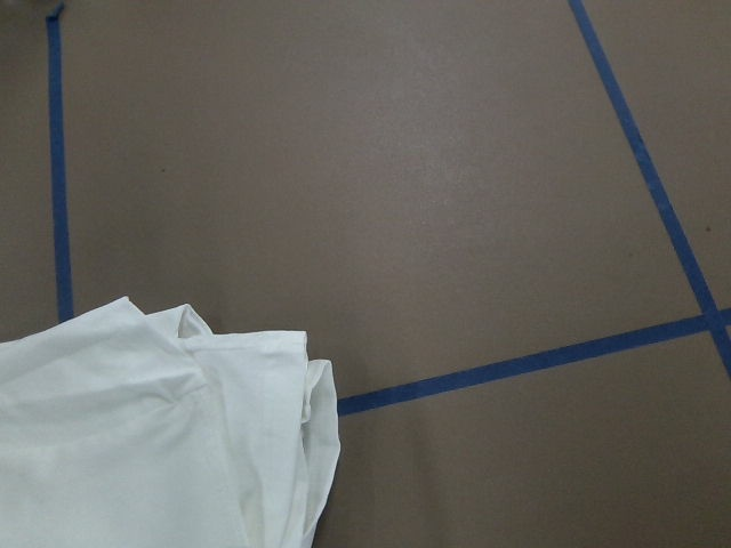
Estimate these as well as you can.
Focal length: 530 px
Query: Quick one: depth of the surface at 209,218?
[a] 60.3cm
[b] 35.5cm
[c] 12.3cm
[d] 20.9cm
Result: b
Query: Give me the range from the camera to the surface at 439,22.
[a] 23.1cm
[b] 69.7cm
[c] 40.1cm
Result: c
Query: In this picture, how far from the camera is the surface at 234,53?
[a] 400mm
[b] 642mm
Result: a
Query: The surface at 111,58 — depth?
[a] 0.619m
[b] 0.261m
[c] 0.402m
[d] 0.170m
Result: c
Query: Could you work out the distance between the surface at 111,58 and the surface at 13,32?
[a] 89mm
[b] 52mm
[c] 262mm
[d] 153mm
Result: a
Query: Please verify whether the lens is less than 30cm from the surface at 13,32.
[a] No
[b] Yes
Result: a
